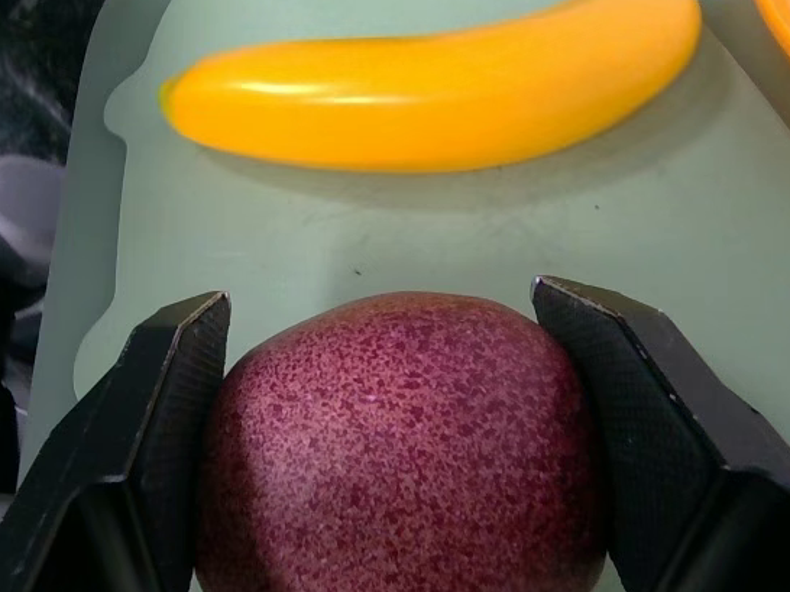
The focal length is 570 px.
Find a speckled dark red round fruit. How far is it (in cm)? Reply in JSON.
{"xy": [400, 455], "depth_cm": 6.5}
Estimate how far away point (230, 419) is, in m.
0.07
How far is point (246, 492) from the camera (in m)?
0.07
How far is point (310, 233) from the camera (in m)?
0.15
